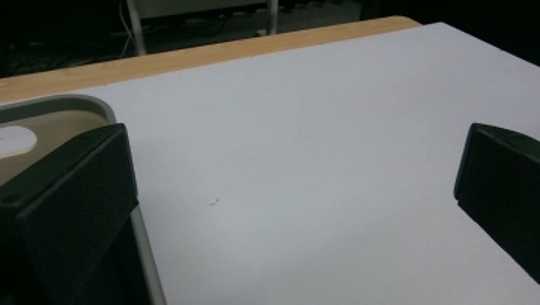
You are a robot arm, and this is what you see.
Find the real distance, not the image one, between the spot at (175, 199) and the spot at (266, 44). Tell me briefly.
The Euclidean distance from the spot at (175, 199) to the spot at (266, 44) measures 368 mm.

Find the real distance, not the image one, between the spot at (11, 110) and the spot at (152, 221). Tell me briefly.
The Euclidean distance from the spot at (11, 110) to the spot at (152, 221) measures 125 mm.

Find the real distance, not the image one, between the spot at (193, 157) and the spot at (408, 217). Tell me briefly.
The Euclidean distance from the spot at (193, 157) to the spot at (408, 217) measures 207 mm.

